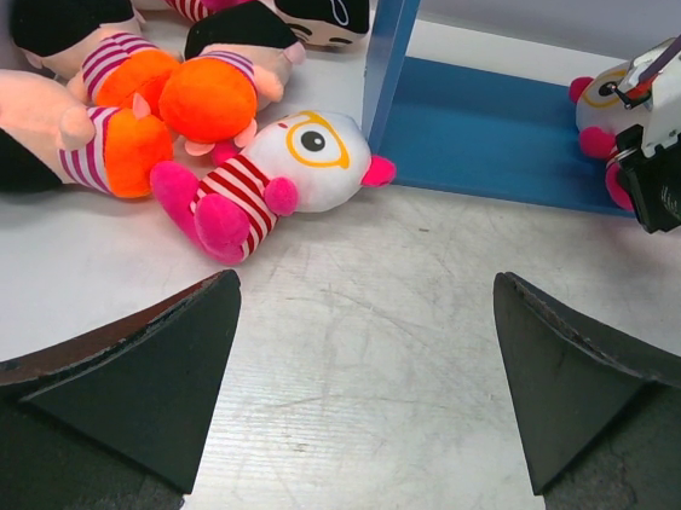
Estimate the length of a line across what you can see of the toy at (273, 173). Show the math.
Actual span: about 17.7 cm
Edges: (178, 224), (359, 128)
Apparent span = sqrt((359 - 178)^2 + (224 - 128)^2) = 205 px
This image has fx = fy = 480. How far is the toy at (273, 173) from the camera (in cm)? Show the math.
Depth = focal length * actual span / apparent span = 480 * 17.7 / 205 = 41.4 cm
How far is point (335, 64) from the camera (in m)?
0.586
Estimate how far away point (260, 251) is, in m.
0.434
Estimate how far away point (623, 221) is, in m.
0.543
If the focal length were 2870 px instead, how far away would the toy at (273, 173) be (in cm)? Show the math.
Depth = focal length * actual span / apparent span = 2870 * 17.7 / 205 = 247.8 cm
